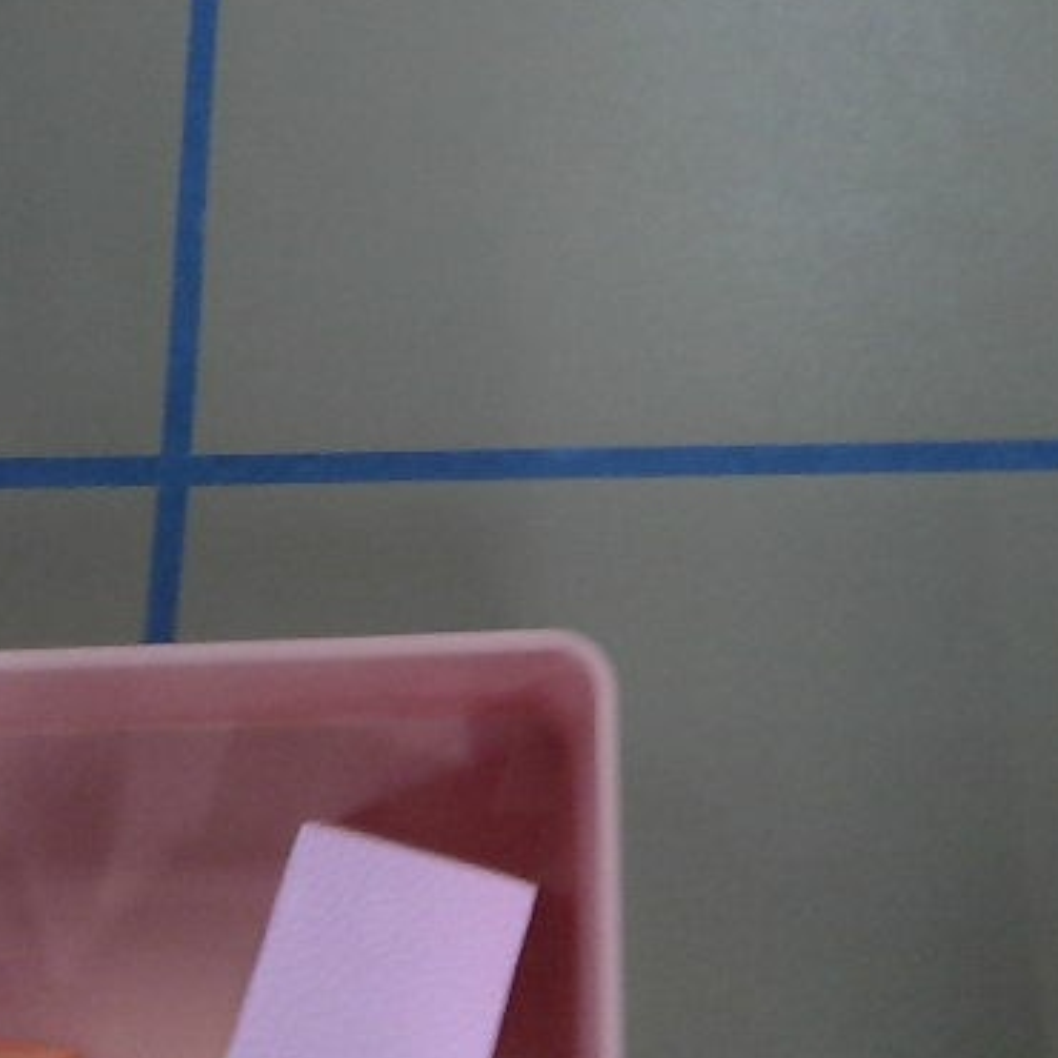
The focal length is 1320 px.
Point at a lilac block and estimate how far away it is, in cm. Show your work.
Position in the image: (384, 967)
Edges: (262, 952), (499, 1018)
Span in pixels = √((499 − 262)² + (1018 − 952)²) = 246 px
Real span ≈ 5.7 cm
Distance from the camera = focal length × real span ÷ span in pixels = 1320 × 5.7 ÷ 246 = 30.6 cm
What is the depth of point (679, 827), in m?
0.380
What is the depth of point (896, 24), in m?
0.459
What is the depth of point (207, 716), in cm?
39.2
